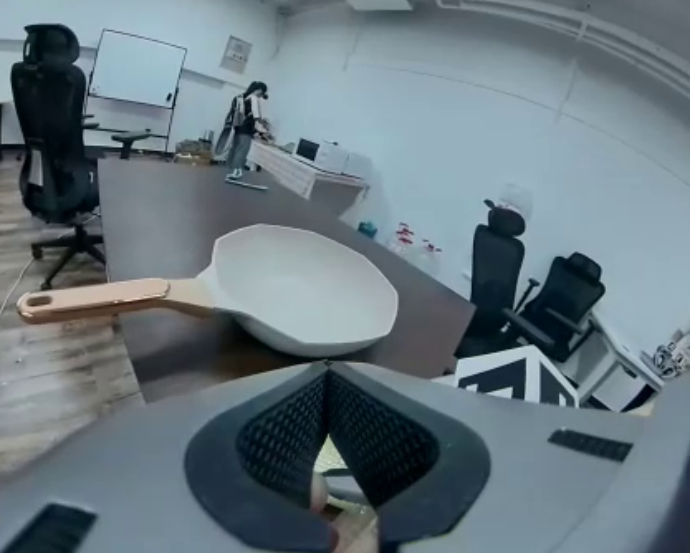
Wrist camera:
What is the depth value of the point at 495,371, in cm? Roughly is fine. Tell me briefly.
14 centimeters.
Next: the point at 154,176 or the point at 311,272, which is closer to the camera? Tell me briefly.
Going with the point at 311,272.
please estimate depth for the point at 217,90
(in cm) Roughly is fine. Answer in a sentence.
It's 321 centimeters away.
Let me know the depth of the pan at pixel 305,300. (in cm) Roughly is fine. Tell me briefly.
Looks like 49 centimeters.
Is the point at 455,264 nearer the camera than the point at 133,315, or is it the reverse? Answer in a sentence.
The point at 133,315 is closest.
